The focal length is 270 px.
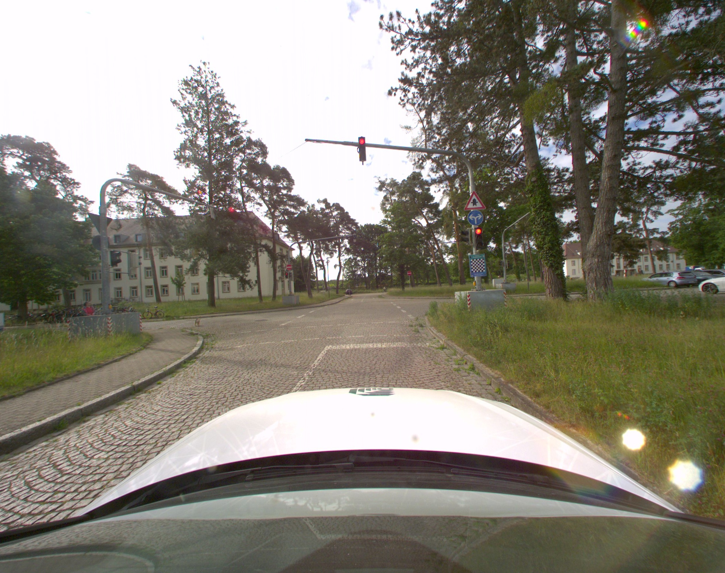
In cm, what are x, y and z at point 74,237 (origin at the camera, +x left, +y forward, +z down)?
(2678, 2482, -432)

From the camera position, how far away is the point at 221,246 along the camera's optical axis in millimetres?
24967

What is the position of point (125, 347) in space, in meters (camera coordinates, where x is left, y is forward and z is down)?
(7.13, 7.99, 1.83)

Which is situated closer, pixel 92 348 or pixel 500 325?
pixel 500 325

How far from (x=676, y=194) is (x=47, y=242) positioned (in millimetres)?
41336

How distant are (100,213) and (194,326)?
23.3ft

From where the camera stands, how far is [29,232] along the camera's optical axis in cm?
2067

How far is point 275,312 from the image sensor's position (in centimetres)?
2240

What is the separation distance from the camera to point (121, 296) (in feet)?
168

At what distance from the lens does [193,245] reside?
24300mm

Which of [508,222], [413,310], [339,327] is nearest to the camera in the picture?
[339,327]

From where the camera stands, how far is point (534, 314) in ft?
25.6

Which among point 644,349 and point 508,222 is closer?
point 644,349

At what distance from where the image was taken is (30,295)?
2226 cm

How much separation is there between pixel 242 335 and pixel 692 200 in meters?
20.7

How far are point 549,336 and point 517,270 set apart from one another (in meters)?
75.6

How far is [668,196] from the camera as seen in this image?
1283 centimetres

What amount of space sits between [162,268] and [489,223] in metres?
59.1

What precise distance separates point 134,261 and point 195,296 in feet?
150

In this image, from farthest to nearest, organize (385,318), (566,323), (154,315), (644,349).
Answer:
(154,315), (385,318), (566,323), (644,349)

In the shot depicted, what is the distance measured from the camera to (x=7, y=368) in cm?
515

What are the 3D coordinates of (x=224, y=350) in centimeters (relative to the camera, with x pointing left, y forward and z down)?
(427, 809, 194)

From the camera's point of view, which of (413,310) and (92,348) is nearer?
(92,348)
